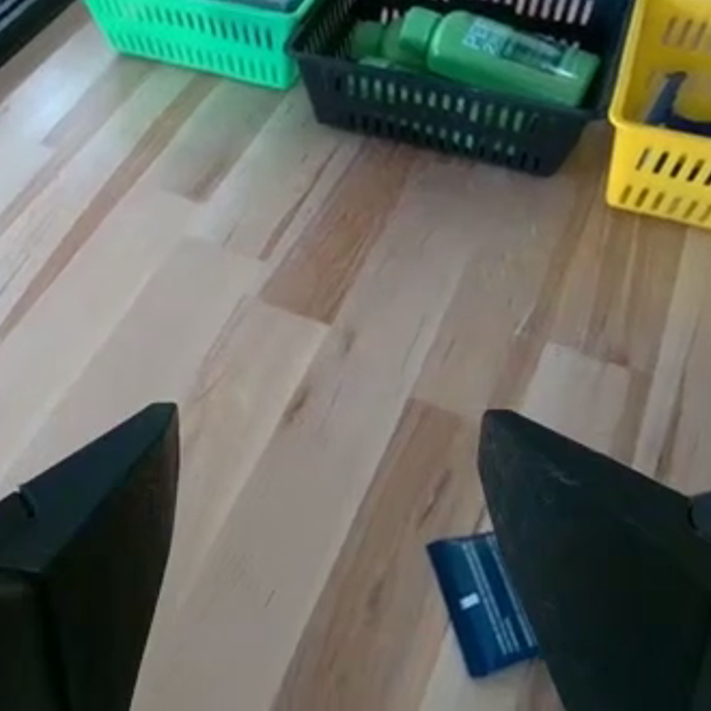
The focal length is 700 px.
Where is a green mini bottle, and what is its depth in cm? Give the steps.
Pixel: (485, 54)
Edge pixels: (402, 26), (586, 86)
Size in pixels = sqrt((586 - 402)**2 + (86 - 26)**2) = 194 px
Actual size ~ 9.8 cm
Depth = focal length * actual size / size in pixels = 700 * 9.8 / 194 = 35.4 cm
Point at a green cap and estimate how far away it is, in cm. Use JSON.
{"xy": [419, 22], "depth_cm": 36.3}
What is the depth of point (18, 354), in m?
0.32
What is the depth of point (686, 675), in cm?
6.2
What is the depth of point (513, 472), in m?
0.09
